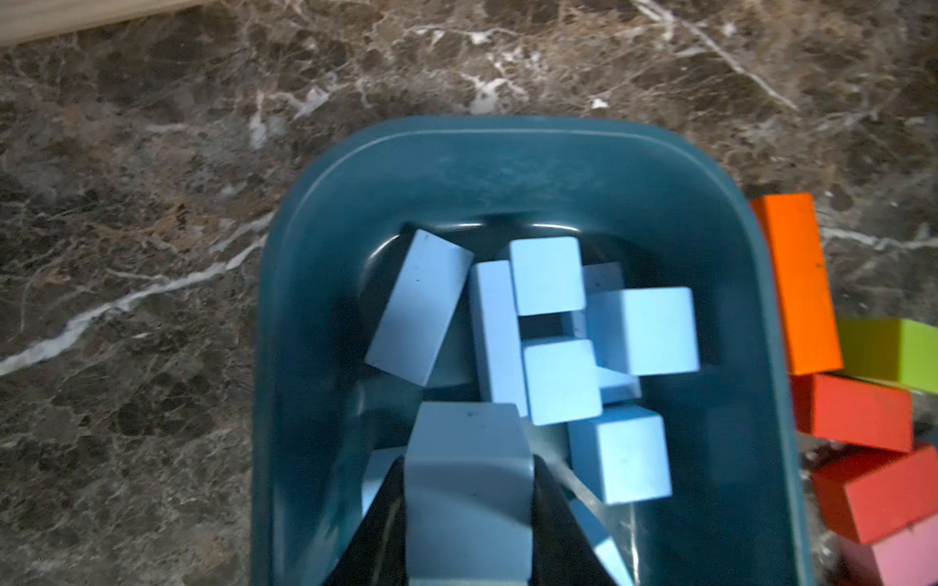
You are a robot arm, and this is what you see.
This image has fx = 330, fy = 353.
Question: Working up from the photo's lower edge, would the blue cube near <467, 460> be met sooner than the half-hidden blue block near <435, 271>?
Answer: Yes

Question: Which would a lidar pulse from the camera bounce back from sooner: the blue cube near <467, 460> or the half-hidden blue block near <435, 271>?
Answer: The blue cube

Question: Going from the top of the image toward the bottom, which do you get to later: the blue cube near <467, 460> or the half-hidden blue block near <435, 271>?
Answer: The blue cube

